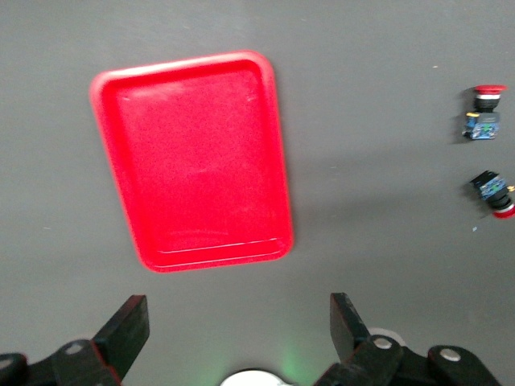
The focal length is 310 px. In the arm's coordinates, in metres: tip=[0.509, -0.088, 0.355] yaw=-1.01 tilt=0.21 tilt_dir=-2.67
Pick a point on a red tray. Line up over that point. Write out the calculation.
Red tray: pixel (190, 130)
Going straight down, the gripper lands at: (257, 169)
Offset right in the picture ≈ -0.105 m
Offset up in the picture ≈ 0.064 m
Picture right, in the arm's axes = (cos(yaw), sin(yaw)) = (cos(-1.01), sin(-1.01)) = (0.532, -0.847)
Picture up, in the arm's axes = (-sin(yaw), cos(yaw)) = (0.847, 0.532)
Move = offset right × picture right + offset up × picture up = -0.105 × (0.532, -0.847) + 0.064 × (0.847, 0.532) = (-0.002, 0.123) m
New position = tip + move = (0.509, -0.088) + (-0.002, 0.123) = (0.507, 0.035) m
Distance to move = √((-0.002)² + 0.123²) = 0.123 m
Lined up already (within 0.02 m)? 0.123 ≥ 0.02, so no
